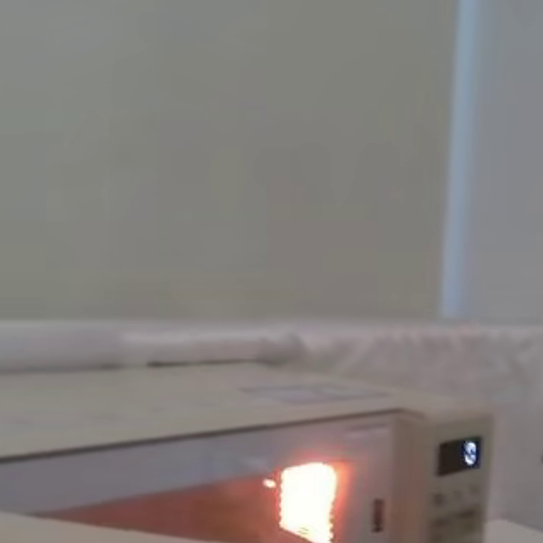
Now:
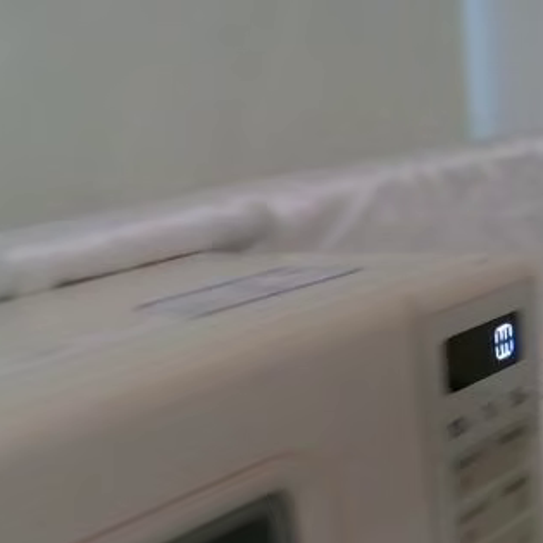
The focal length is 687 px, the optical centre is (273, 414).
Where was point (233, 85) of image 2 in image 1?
[278, 244]
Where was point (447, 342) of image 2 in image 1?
[440, 445]
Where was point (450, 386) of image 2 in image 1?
[438, 472]
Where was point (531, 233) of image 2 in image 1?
[479, 395]
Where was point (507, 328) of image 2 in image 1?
[473, 446]
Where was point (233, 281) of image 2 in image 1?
[300, 386]
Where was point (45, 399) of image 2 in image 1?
[242, 427]
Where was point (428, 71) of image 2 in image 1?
[416, 259]
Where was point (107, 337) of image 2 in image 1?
[244, 404]
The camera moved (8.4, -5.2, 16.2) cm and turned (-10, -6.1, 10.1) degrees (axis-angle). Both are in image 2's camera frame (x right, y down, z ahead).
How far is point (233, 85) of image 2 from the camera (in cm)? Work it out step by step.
Same point in image 1: (278, 244)
Lens distortion: small
Without the rotation = (278, 244) rotated by (10, 6.1, -10.1) degrees = (311, 104)
Disparity in x = 311 - 233 = 78 px
Pixels from centre = 311 - 273 = 38 px
Depth = (focal length * move right - pixels from centre * move ahead) / disparity = (687 * 8.4 - 38 * 16.2) / 78 = (5770.8 - 615.6) / 78 = 5155.2 / 78 = 66.1 cm
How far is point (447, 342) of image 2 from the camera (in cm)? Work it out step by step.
Same point in image 1: (440, 445)
Lens distortion: small
Without the rotation = (440, 445) rotated by (10, 6.1, -10.1) degrees = (514, 286)
Disparity in x = 514 - 447 = 67 px
Pixels from centre = 514 - 273 = 241 px
Depth = (focal length * move right - pixels from centre * move ahead) / disparity = (687 * 8.4 - 241 * 16.2) / 67 = (5770.8 - 3904.2) / 67 = 1866.6 / 67 = 27.9 cm
